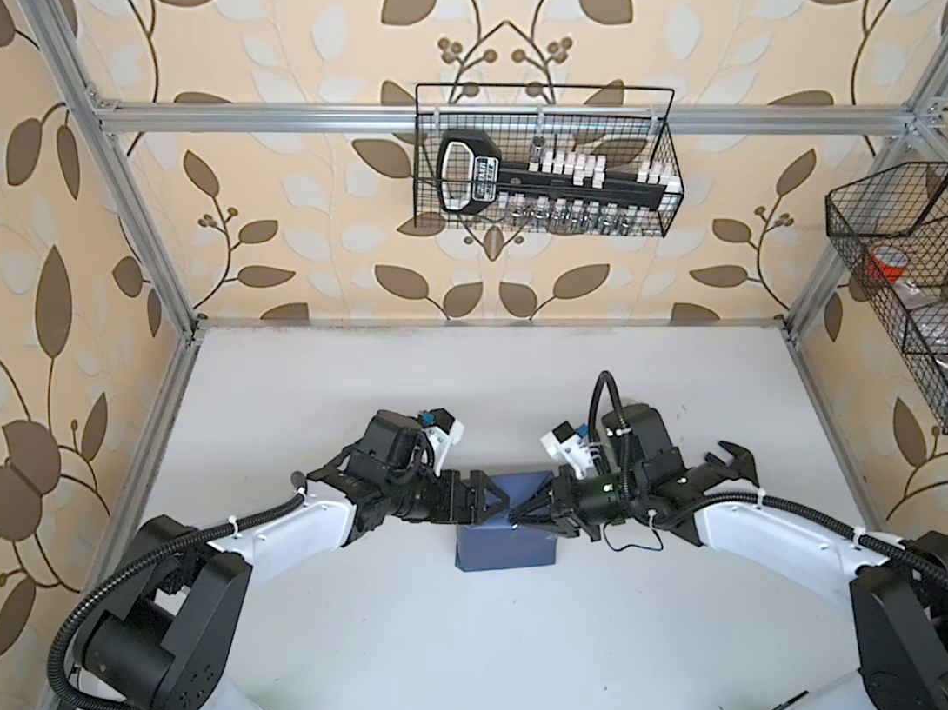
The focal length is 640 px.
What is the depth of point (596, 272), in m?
1.17
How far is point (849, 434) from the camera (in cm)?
112.3
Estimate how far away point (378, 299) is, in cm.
121.8
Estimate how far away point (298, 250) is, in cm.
113.7
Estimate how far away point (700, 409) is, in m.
1.10
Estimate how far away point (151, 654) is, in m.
0.46
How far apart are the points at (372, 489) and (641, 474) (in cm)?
29.3
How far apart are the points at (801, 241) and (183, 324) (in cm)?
114.4
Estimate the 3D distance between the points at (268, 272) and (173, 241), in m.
0.17
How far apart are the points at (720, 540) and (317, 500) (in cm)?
39.2
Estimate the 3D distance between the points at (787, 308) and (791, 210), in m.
0.24
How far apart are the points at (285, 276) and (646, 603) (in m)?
0.83
